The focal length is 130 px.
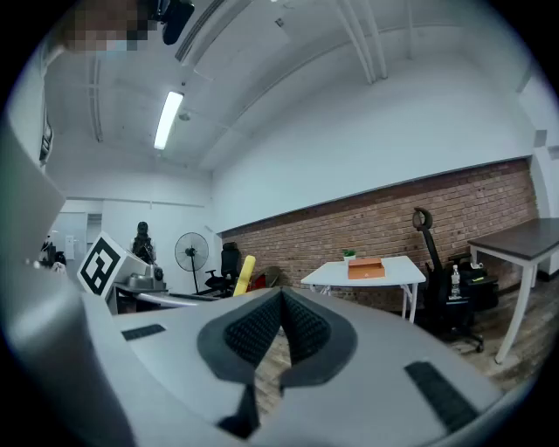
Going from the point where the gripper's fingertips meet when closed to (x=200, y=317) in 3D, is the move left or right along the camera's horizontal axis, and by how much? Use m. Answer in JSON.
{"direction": "left", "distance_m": 0.033}

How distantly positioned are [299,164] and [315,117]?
0.738 meters

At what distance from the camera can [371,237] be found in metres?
1.260

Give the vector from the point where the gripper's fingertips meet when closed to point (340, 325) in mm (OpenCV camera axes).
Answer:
(34, -5, -57)

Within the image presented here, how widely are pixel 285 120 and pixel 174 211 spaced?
298.1 cm

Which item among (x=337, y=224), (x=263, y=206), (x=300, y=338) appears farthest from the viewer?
(x=263, y=206)

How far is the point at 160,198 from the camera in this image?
233.4cm

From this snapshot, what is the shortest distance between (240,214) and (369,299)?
2428 millimetres

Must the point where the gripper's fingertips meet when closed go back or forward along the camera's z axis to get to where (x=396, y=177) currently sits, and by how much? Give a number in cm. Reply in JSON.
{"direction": "forward", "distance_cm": 89.3}

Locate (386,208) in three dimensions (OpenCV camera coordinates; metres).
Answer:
(1.106, -0.145, 1.171)

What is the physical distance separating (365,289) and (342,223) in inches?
32.26

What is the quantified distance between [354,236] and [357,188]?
1.745 ft

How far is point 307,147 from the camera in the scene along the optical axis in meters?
1.607

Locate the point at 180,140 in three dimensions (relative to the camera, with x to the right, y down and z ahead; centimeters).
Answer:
(-212.3, -170.8, 212.0)

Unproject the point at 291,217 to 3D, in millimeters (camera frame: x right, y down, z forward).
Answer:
(147, -61, 1917)

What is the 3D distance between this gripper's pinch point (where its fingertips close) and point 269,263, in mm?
2164

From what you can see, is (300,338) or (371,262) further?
(371,262)

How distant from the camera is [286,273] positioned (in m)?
1.936

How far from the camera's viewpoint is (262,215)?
2090mm

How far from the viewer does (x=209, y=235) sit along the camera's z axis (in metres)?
3.080

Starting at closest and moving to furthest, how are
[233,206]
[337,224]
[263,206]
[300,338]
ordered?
[300,338] → [337,224] → [263,206] → [233,206]

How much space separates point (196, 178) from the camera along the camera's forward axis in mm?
3078

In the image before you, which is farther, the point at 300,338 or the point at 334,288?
the point at 334,288

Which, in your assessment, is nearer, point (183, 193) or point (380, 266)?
point (380, 266)

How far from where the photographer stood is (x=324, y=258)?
1.587 metres

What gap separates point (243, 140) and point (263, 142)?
682 millimetres

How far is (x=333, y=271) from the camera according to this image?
1060mm
